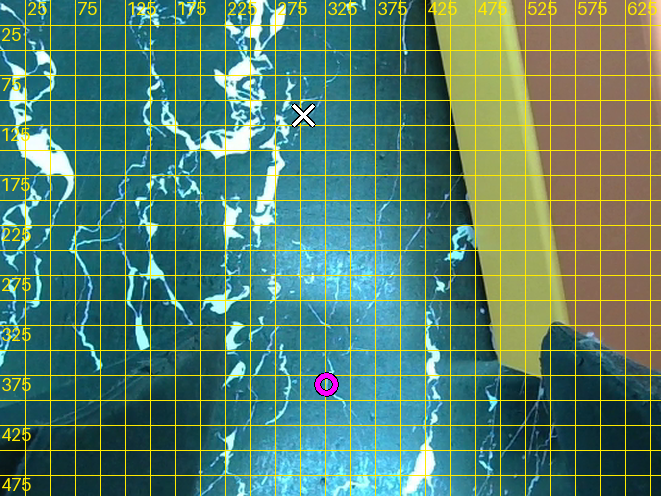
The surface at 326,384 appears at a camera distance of 10.6 inches.
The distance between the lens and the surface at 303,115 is 10.8 inches.
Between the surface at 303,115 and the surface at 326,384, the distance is 5.4 inches.
